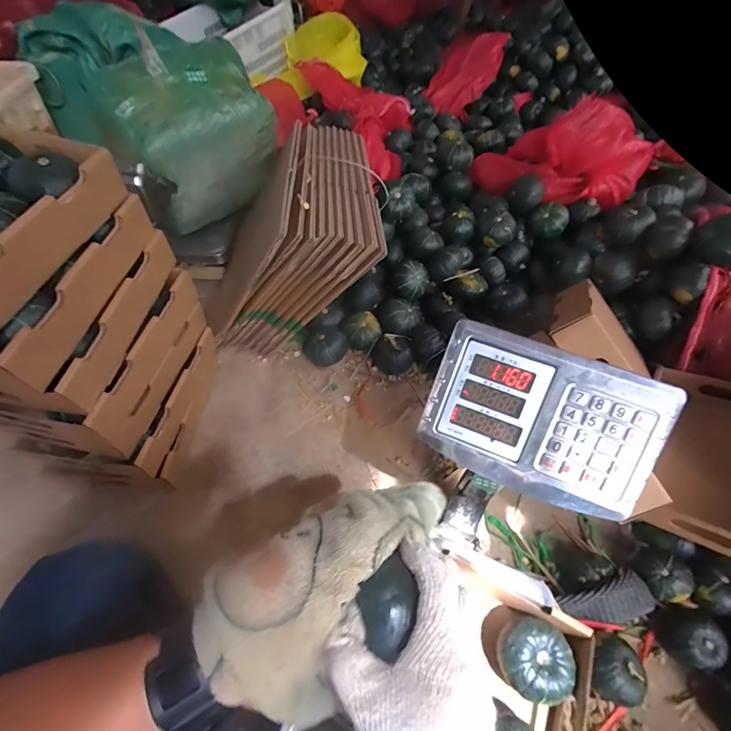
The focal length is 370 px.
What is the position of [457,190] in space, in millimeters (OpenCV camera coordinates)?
(273, -519, 1094)

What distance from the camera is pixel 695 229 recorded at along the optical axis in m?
0.753

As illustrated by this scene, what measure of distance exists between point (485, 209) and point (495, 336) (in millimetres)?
705

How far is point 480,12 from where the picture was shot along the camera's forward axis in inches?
71.46

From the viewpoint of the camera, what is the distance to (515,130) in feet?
4.123

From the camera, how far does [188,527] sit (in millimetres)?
651

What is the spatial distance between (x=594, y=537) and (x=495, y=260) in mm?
634

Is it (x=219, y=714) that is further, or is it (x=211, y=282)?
(x=211, y=282)

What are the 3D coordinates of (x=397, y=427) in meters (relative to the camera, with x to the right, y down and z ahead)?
(0.069, 0.134, 0.803)

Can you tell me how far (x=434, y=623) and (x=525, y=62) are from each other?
6.025 ft

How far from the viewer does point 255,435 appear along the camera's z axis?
2.508ft

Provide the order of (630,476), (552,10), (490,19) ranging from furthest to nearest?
(490,19), (552,10), (630,476)

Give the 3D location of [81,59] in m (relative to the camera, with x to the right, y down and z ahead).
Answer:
(-0.915, -0.986, 1.192)

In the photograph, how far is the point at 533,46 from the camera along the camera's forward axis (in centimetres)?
138.5

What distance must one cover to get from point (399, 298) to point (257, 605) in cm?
75.0

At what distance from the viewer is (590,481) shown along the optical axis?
401 millimetres

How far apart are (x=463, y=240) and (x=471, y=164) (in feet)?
1.015

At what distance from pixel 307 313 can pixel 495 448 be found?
0.502 meters

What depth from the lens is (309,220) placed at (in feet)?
2.388

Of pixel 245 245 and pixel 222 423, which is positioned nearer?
pixel 222 423

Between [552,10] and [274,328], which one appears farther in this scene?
[552,10]

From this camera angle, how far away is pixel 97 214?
19.19 inches

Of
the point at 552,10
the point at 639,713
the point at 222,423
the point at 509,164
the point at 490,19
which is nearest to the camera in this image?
the point at 639,713
